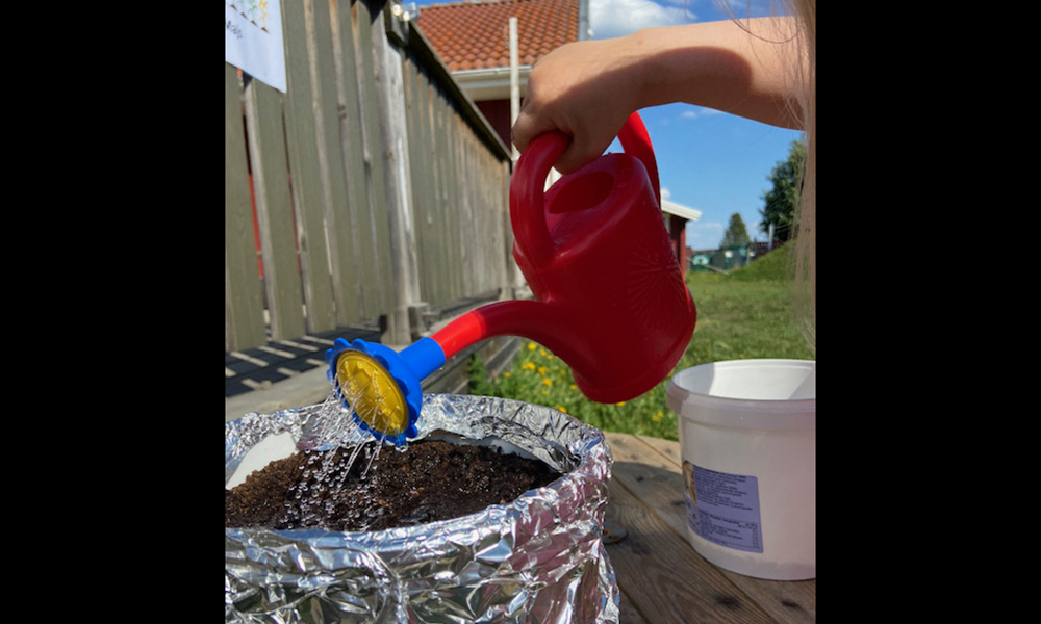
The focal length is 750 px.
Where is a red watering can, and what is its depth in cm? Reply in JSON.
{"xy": [569, 285], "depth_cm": 56.0}
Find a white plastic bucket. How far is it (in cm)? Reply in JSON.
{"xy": [751, 464], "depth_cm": 59.5}
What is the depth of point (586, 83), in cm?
53.6
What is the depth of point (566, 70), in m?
0.539
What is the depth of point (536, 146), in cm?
55.2
